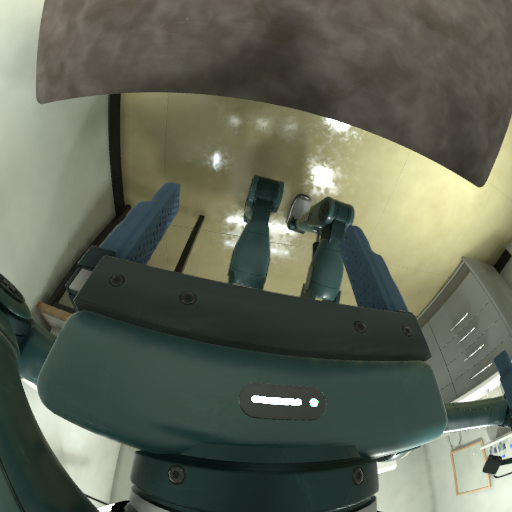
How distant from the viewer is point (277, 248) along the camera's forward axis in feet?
4.576

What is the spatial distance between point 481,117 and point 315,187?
0.915 m

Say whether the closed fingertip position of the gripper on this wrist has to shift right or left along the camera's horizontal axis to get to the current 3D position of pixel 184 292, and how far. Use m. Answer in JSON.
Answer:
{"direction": "left", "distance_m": 0.025}

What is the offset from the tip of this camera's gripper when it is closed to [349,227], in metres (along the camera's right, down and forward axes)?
(0.056, 0.007, -0.001)

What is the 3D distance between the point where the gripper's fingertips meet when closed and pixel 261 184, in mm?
556

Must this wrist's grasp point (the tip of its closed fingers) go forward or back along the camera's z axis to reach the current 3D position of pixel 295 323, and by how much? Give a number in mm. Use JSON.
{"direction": "back", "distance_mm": 89}

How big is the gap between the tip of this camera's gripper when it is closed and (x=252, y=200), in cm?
55.3

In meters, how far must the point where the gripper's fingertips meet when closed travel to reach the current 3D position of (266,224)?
0.541

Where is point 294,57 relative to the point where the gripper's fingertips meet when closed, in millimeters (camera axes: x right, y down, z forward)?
(47, -244, 93)

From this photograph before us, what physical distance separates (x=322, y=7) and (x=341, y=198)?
41.17 inches

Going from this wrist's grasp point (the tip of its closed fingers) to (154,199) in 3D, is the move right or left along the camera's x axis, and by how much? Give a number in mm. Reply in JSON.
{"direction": "left", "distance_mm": 60}

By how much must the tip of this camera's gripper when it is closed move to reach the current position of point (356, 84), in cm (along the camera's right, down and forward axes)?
(13.7, -21.9, 10.8)

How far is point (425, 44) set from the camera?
19.2cm

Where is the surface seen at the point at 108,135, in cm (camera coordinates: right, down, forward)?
(-70.0, -57.2, 88.6)

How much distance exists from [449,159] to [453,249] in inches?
58.64

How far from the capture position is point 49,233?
2.142 feet

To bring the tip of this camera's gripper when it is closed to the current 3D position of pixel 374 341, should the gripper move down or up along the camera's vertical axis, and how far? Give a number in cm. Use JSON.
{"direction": "down", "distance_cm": 5.1}

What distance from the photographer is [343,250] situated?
0.498 feet

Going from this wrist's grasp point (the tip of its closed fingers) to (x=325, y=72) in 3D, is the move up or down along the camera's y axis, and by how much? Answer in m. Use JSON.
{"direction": "up", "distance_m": 0.228}

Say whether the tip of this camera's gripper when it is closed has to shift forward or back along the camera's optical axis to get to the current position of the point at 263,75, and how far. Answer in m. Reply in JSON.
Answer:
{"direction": "forward", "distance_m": 0.113}
